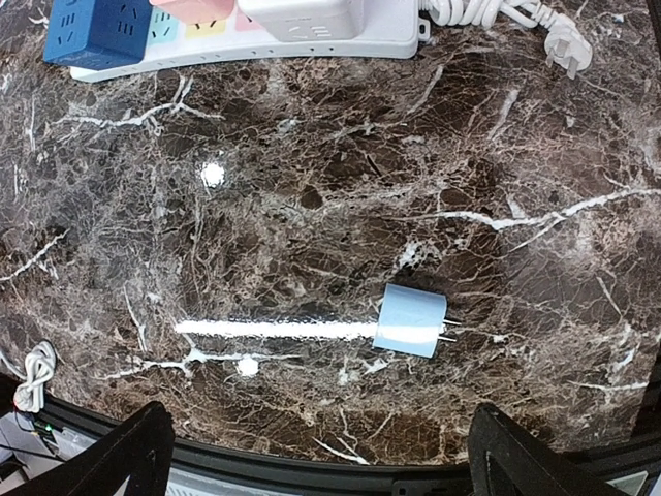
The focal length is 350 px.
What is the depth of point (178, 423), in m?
0.331
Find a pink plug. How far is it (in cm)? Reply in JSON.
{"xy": [187, 14], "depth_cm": 19.3}
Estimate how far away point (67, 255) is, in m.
0.324
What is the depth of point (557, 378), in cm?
22.7
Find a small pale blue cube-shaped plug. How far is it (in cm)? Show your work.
Pixel: (411, 315)
Edges: (404, 353), (417, 290)
Size in pixels = sqrt((417 - 404)^2 + (353 - 290)^2) = 64 px
Actual size: about 4.3 cm
Distance = focal length * actual size / size in pixels = 350 * 4.3 / 64 = 23.5 cm
